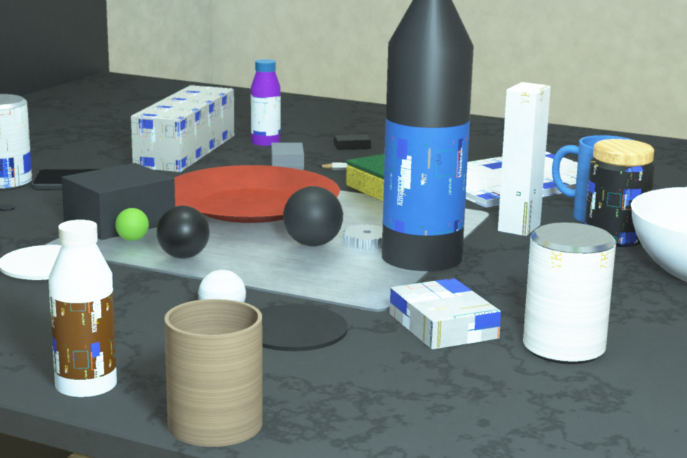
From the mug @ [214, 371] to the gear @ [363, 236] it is 0.5 m.
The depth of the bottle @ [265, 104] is 1.8 m.
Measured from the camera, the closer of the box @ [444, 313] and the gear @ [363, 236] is the box.
